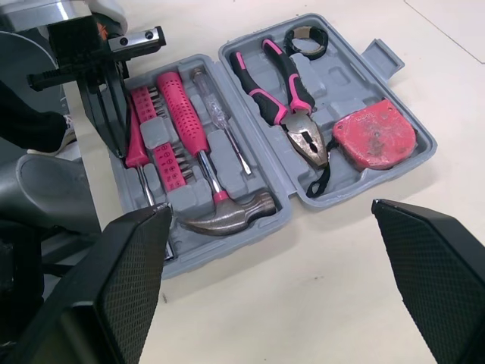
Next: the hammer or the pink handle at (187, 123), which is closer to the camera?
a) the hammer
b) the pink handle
a)
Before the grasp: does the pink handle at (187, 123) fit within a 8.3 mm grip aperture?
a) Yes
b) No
b)
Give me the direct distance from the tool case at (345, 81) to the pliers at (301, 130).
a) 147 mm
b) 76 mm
b)
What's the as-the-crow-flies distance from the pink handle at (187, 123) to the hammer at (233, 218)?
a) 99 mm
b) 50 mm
a)
